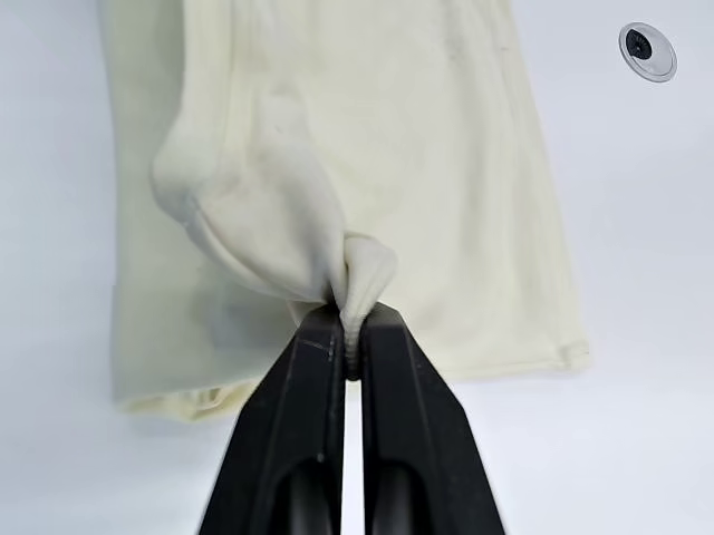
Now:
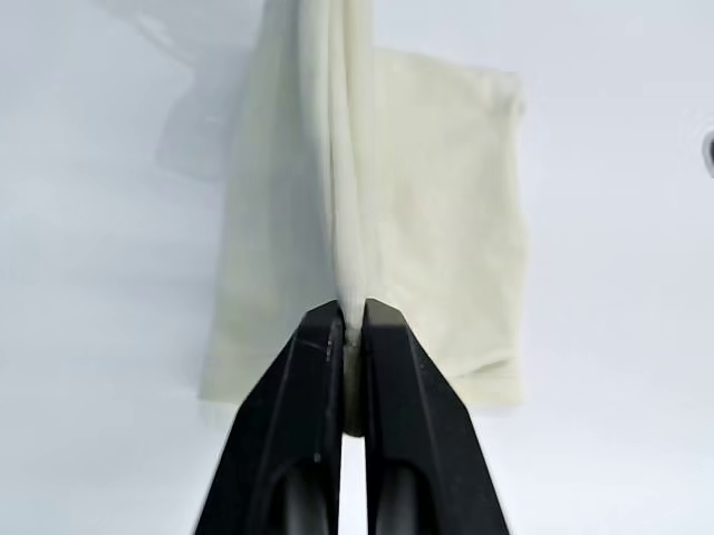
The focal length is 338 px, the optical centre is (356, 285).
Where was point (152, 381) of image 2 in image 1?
[83, 343]
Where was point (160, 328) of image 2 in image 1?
[83, 291]
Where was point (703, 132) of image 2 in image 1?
[619, 25]
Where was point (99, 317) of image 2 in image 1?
[22, 289]
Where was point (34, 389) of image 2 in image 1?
out of view
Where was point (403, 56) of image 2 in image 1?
out of view
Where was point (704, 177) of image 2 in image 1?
[628, 71]
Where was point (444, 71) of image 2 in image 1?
out of view
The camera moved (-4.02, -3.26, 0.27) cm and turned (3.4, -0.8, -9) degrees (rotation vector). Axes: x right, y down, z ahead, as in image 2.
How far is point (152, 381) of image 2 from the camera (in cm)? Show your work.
Match in image 1: (83, 343)
Lens distortion: small
Without the rotation = (83, 343) rotated by (-3.4, 0.8, 9) degrees = (81, 320)
Parallax in x = 81 − 152 = -71 px
Pixels from centre = 81 − 356 = -275 px
Depth = (focal length × move right − pixels from centre × move ahead) / parallax = (338 × (-4.02) − (-275) × 0.27) / (-71) = (-1358.76 − (-74.25)) / (-71) = -1284.51 / (-71) = 18.1 cm
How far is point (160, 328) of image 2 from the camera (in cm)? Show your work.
Match in image 1: (83, 291)
Lens distortion: small
Without the rotation = (83, 291) rotated by (-3.4, 0.8, 9) degrees = (92, 269)
Parallax in x = 92 − 160 = -68 px
Pixels from centre = 92 − 356 = -264 px
Depth = (focal length × move right − pixels from centre × move ahead) / parallax = (338 × (-4.02) − (-264) × 0.27) / (-68) = (-1358.76 − (-71.28)) / (-68) = -1287.48 / (-68) = 18.9 cm
